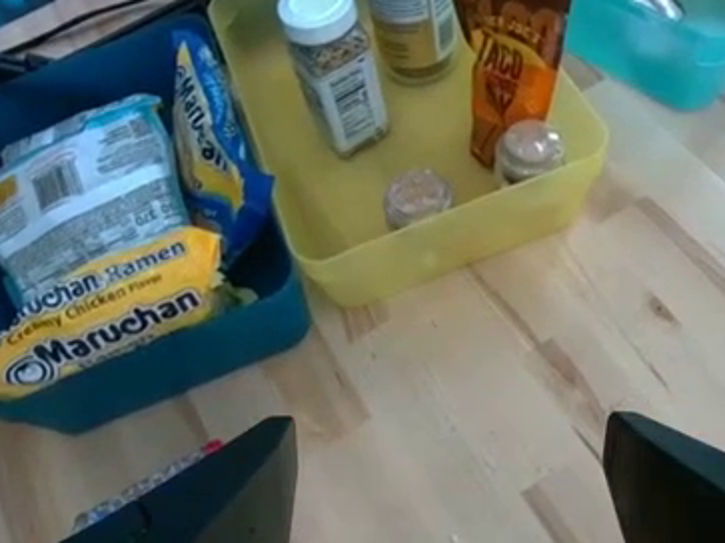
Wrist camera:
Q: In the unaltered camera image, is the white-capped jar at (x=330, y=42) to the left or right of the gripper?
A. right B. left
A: B. left
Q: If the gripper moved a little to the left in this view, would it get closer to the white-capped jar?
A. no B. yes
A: B. yes
